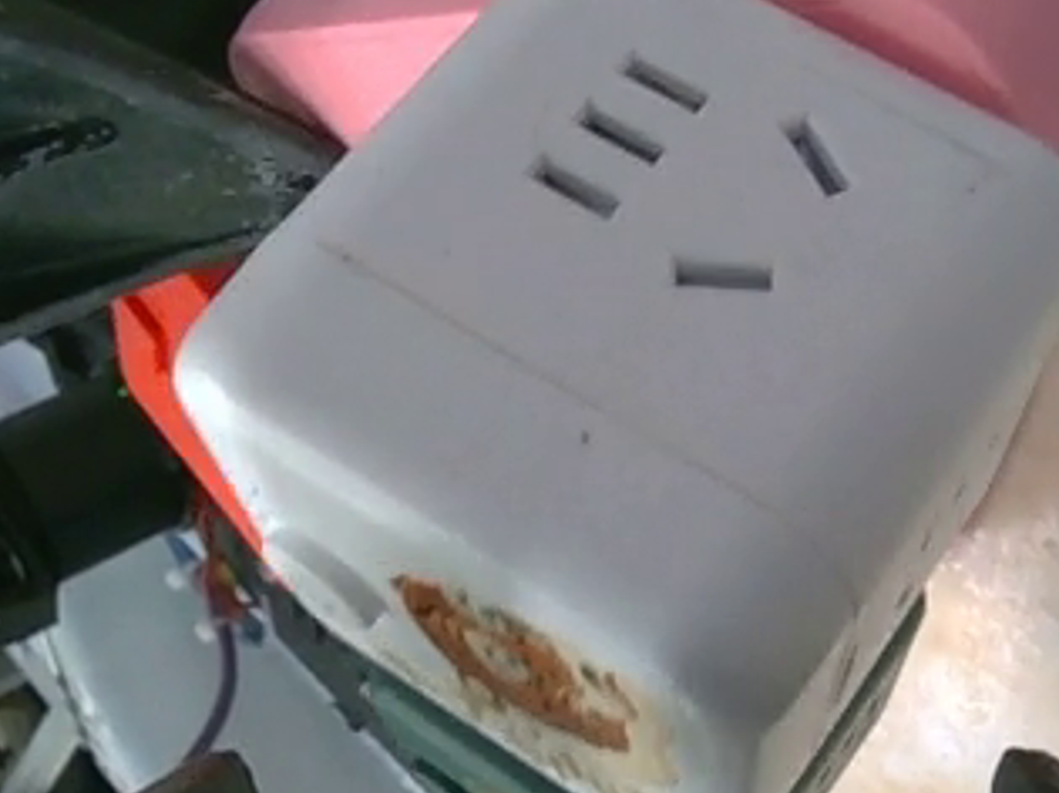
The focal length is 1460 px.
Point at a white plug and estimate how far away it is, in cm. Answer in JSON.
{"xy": [610, 364], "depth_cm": 10.9}
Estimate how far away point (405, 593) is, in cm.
11.9
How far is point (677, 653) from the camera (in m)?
0.101
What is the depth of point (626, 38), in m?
0.123
